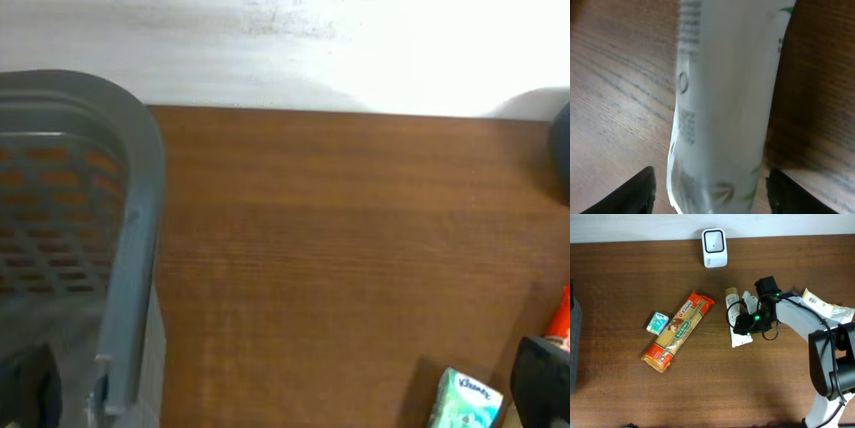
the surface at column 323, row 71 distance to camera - 22.3 in
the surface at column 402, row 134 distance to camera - 23.9 in
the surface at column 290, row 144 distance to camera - 23.3 in
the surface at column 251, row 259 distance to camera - 20.0 in
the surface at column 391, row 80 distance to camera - 22.6 in
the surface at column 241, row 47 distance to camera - 21.3 in
